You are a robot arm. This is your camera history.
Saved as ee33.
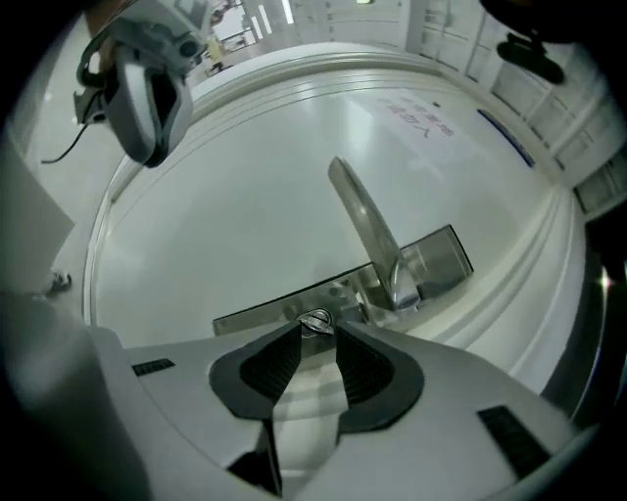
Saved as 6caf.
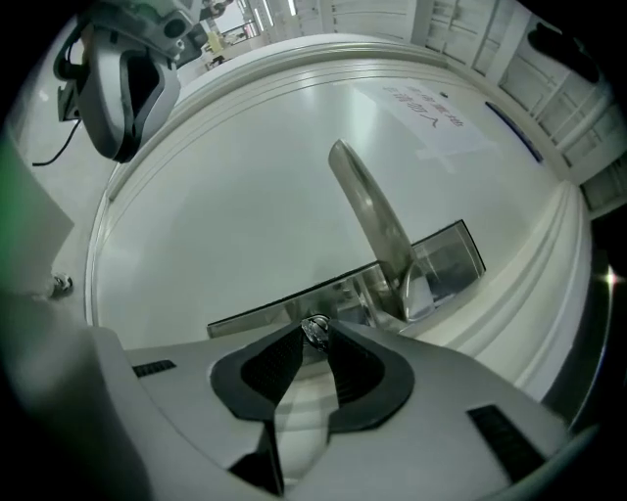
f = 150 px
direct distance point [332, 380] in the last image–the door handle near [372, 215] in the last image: 146 mm
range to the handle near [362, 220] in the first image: 107 mm
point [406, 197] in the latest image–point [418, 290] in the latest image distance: 129 mm
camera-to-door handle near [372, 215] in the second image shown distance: 86 mm
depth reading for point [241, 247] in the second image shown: 167 mm
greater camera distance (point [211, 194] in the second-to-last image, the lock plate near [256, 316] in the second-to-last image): point [211, 194] in the second-to-last image
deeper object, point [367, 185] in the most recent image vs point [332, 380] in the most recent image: point [332, 380] in the most recent image
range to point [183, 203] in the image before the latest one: 234 mm
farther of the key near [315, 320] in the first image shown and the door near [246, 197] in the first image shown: the door
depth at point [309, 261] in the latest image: 151 mm
